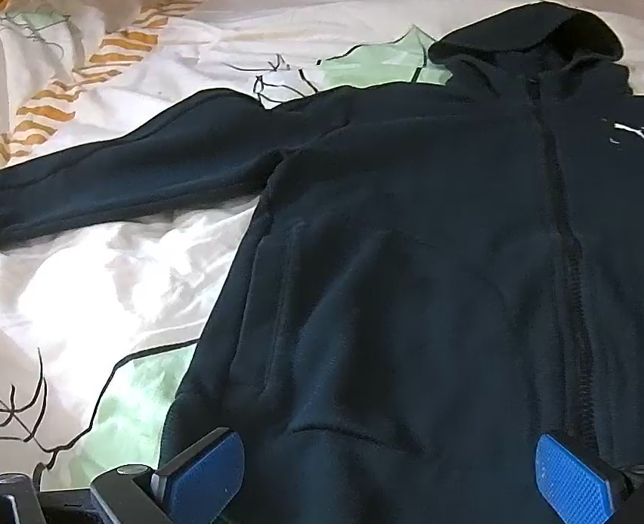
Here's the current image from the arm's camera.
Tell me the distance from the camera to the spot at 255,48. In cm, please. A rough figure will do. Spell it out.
Sixty-seven centimetres.
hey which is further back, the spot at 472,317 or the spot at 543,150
The spot at 543,150.
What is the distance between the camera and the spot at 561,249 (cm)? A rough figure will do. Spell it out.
Thirty-one centimetres.
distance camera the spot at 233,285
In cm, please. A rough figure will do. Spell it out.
Thirty-one centimetres.
